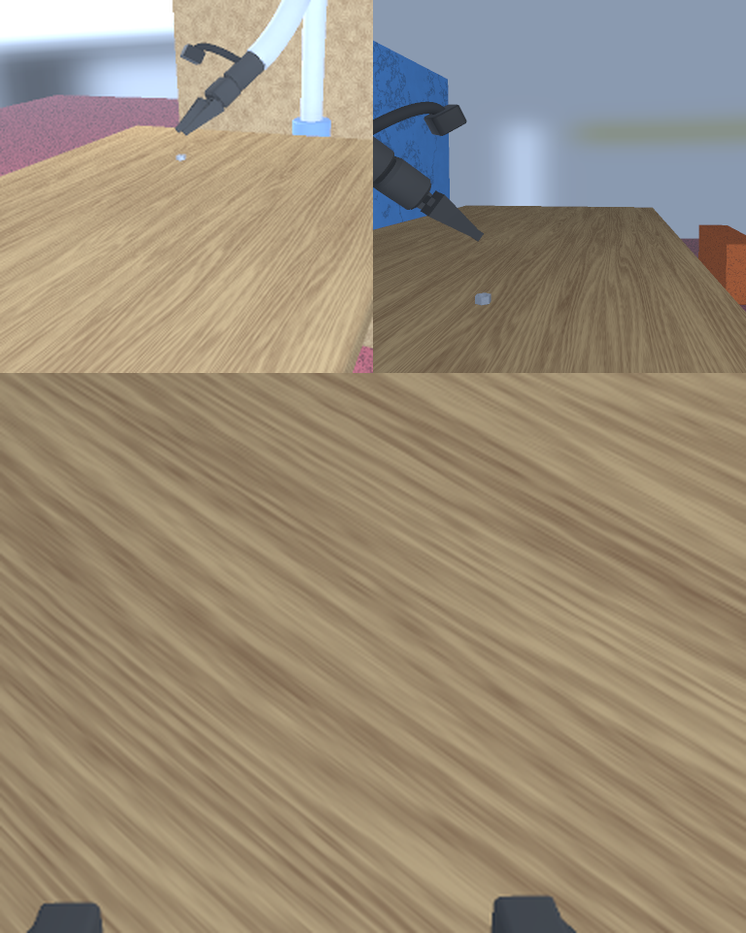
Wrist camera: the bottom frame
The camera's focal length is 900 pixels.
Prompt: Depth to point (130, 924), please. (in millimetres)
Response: Looks like 193 mm.

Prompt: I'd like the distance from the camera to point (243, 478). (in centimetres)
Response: The depth is 25.4 cm.

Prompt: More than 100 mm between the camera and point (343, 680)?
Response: yep

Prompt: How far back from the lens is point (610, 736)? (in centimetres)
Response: The depth is 21.1 cm.

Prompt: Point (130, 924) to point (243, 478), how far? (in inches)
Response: About 5.0 in apart.

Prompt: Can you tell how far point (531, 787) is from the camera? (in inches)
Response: It's about 8.1 in away.

